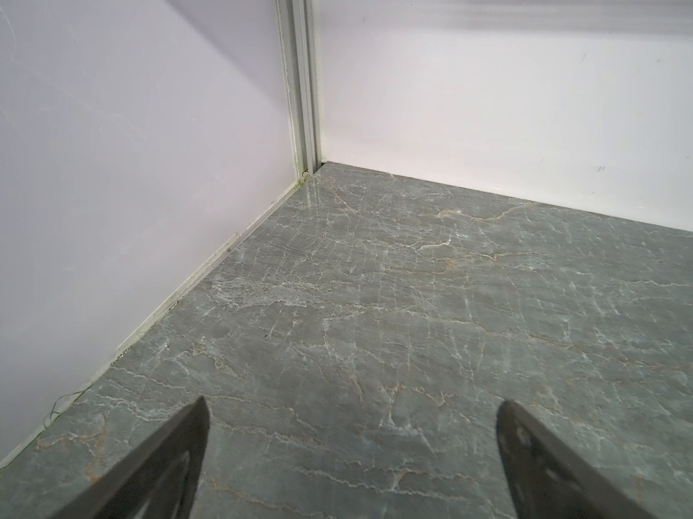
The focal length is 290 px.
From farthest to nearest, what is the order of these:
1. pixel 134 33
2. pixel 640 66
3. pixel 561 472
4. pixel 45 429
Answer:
pixel 640 66 > pixel 134 33 > pixel 45 429 > pixel 561 472

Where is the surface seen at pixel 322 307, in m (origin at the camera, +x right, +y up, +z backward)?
(-0.022, -0.040, -0.262)

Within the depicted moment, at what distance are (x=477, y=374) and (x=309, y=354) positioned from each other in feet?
0.412

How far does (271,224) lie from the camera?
1.167ft

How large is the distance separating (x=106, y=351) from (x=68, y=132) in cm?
16.0

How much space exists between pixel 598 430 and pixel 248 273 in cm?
29.3

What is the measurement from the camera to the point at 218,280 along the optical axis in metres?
0.290

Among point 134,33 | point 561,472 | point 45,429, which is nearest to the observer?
point 561,472

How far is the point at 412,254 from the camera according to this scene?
0.311 m

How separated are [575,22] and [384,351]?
0.368 m

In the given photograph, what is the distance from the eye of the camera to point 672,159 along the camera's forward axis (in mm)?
328

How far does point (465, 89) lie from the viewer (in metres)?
0.369

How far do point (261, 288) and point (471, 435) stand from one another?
20.0 cm

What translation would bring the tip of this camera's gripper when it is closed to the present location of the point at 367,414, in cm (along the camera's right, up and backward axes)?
(1.5, -4.8, -10.3)

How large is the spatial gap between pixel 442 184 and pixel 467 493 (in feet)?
1.107

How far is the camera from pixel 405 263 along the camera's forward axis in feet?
0.988

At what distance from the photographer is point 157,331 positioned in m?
0.248

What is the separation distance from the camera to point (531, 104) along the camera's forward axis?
0.351m

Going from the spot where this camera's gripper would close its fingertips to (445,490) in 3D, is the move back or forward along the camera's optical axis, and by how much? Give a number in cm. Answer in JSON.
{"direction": "forward", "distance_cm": 7.3}

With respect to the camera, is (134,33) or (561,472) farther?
(134,33)

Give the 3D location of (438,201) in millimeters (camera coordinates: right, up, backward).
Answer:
(121, 71, -384)

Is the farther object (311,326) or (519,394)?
(311,326)

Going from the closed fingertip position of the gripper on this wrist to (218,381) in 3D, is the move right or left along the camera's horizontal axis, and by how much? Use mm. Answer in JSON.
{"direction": "left", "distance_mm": 92}

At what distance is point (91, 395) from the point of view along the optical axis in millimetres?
210

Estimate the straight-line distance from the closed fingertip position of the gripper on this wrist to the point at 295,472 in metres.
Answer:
0.109

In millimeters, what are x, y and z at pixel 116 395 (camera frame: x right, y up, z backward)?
(-164, -91, -209)
